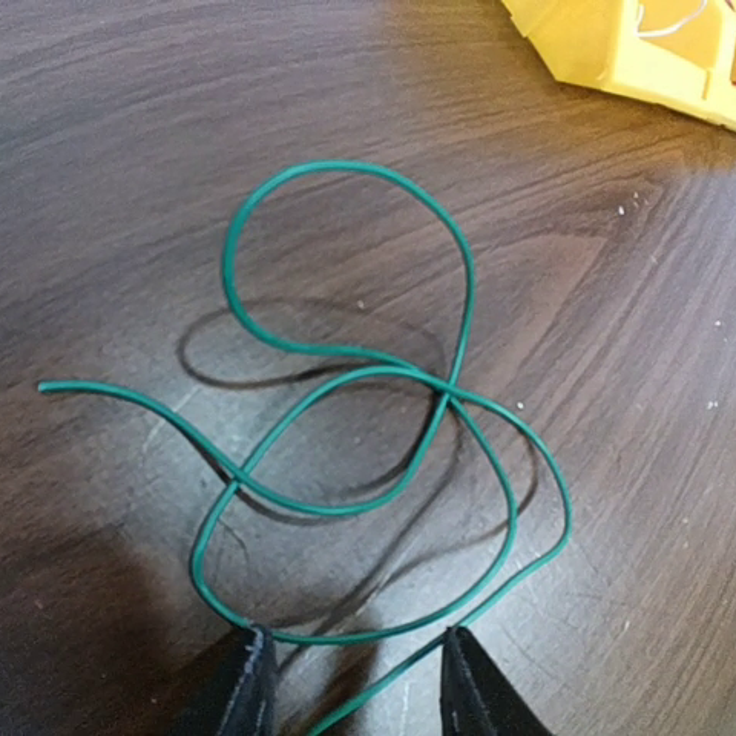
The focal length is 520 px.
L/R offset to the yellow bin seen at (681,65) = 17 cm to the right
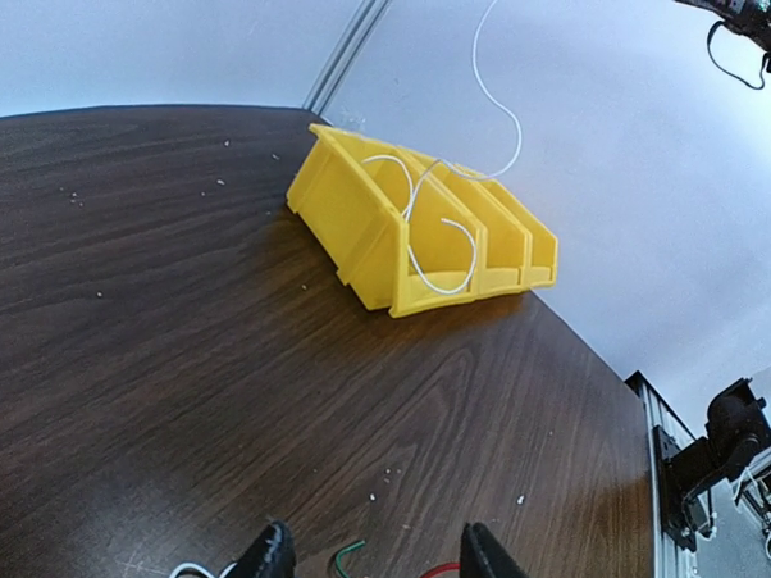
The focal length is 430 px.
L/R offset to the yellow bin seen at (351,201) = 2 cm to the left
